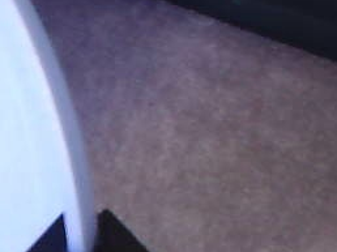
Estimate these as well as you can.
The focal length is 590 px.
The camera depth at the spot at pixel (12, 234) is 5.4 in.
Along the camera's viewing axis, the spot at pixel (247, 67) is 10.1 in out.
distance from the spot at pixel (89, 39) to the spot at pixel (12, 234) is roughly 6.1 in
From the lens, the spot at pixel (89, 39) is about 10.9 in away.
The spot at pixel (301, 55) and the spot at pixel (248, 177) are 2.1 in apart.
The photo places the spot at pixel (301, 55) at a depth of 9.9 in.
